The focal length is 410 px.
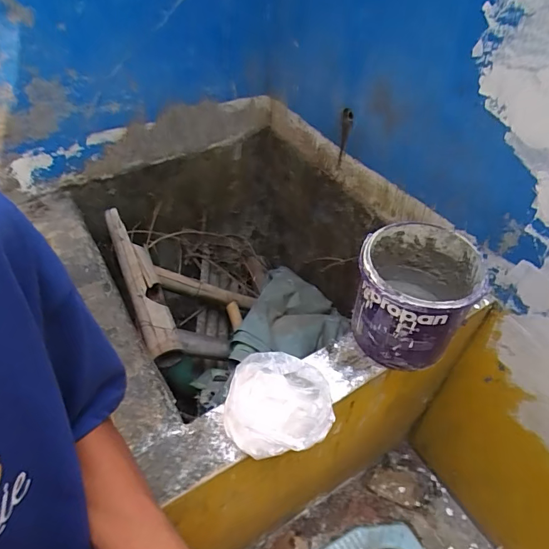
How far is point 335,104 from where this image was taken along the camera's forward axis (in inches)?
42.54

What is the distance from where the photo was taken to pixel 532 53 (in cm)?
59.0

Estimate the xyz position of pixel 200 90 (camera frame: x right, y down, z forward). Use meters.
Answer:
(-0.197, -0.490, 1.099)

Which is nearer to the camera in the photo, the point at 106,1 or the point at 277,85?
the point at 106,1

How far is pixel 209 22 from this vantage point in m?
1.00

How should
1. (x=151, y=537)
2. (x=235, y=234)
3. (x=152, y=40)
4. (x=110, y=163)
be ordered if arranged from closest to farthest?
(x=151, y=537)
(x=152, y=40)
(x=110, y=163)
(x=235, y=234)

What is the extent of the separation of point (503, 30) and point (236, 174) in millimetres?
870

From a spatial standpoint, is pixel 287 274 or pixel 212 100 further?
pixel 287 274

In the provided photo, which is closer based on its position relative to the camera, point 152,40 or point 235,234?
point 152,40

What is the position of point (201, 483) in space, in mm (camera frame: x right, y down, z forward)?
(-104, 300, 593)

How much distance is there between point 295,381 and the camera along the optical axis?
25.73 inches

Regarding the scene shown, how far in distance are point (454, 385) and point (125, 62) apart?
1096 mm

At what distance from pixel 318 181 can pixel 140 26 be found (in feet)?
1.91

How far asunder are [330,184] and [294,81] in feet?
0.96

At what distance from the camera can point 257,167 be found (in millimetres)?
1388

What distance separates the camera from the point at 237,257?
5.126 ft

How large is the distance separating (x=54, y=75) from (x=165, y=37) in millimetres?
274

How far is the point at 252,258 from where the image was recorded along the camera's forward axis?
160.8 cm

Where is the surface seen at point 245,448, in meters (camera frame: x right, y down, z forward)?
(-0.042, 0.250, 0.594)

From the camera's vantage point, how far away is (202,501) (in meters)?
0.64

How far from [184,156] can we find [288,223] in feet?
1.46

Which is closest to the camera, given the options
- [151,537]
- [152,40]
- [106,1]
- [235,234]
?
[151,537]

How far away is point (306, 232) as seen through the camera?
4.516 ft
